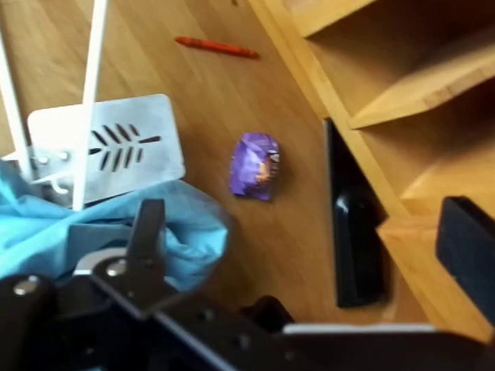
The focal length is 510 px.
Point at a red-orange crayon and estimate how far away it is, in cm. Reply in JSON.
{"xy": [218, 48], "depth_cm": 49.2}
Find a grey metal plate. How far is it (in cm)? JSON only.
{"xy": [152, 119], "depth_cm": 41.4}
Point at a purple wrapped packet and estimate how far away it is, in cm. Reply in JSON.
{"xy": [253, 167], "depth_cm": 47.4}
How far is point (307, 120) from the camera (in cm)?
53.1
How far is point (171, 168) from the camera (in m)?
0.41
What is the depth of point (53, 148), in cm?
40.9
